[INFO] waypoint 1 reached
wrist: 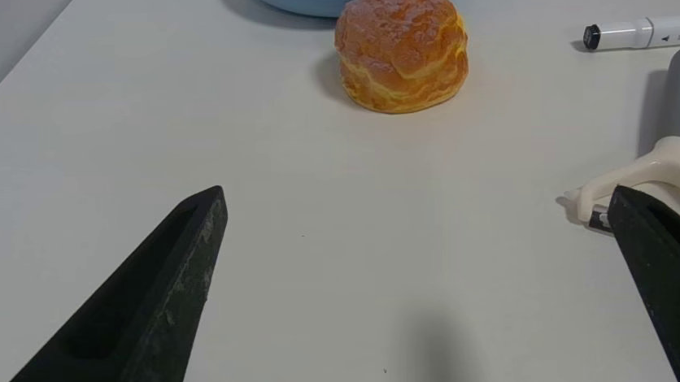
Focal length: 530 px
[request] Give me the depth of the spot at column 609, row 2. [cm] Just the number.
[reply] 36.3
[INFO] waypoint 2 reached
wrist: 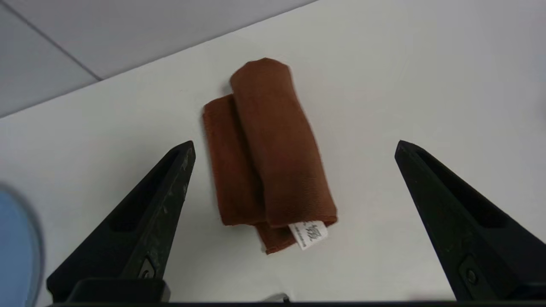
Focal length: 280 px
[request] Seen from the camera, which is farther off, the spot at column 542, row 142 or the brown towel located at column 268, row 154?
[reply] spot at column 542, row 142
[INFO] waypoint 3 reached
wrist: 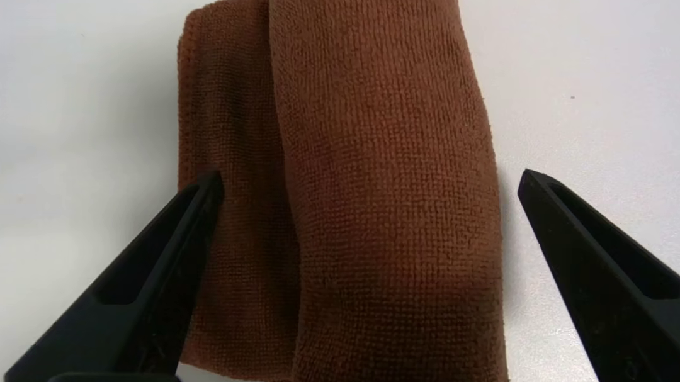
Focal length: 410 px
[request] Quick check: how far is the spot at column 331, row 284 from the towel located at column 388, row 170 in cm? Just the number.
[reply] 3.0
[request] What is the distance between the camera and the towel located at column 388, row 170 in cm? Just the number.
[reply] 9.7
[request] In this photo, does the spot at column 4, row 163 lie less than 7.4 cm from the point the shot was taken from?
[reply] No.
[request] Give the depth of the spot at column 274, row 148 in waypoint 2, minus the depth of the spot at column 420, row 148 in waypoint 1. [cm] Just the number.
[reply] -4.0
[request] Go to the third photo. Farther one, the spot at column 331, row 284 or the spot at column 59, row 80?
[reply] spot at column 59, row 80
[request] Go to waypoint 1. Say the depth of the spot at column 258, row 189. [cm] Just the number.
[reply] 26.0
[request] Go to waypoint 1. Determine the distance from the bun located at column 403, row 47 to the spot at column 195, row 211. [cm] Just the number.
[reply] 17.9
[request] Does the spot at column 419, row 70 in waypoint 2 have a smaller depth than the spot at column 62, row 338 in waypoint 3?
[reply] No.
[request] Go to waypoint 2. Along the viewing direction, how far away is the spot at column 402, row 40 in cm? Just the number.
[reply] 31.3
